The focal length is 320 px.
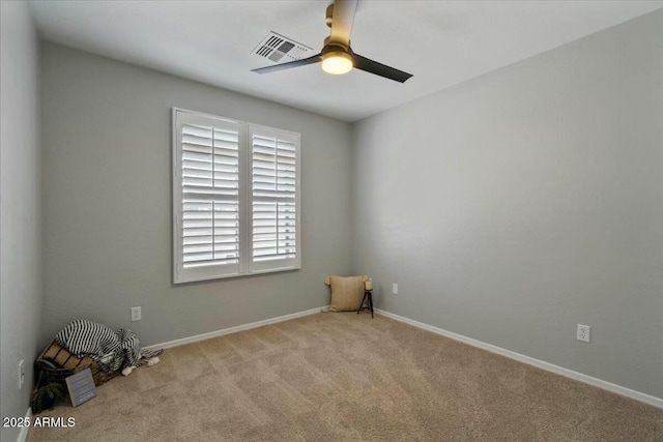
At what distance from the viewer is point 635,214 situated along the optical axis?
2201 millimetres

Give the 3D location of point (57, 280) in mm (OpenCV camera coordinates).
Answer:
(-2157, 465, 2502)

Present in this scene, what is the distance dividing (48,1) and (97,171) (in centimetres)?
118

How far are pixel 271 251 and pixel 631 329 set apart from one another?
10.4ft

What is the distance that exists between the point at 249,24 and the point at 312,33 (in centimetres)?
46

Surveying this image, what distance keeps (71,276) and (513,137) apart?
12.8 ft

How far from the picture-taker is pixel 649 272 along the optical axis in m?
2.15

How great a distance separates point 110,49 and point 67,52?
325 mm

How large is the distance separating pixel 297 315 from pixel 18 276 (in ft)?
8.83

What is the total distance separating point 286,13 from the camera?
2.14 m

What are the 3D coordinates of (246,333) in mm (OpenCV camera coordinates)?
(-908, 1199, 3375)

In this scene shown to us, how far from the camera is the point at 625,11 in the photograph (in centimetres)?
212

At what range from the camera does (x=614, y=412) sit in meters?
2.03

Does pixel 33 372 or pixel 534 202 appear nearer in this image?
pixel 33 372

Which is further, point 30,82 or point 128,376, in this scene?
point 128,376

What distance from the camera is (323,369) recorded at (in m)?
2.61

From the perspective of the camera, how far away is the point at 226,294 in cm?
337

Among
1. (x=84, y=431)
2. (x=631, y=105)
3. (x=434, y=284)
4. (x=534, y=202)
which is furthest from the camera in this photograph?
(x=434, y=284)

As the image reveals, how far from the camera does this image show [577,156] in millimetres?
2465

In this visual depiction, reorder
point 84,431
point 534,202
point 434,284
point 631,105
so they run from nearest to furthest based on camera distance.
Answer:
1. point 84,431
2. point 631,105
3. point 534,202
4. point 434,284

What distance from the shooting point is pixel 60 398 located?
209cm

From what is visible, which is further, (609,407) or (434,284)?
(434,284)

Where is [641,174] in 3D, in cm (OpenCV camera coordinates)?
(212, -32, 218)
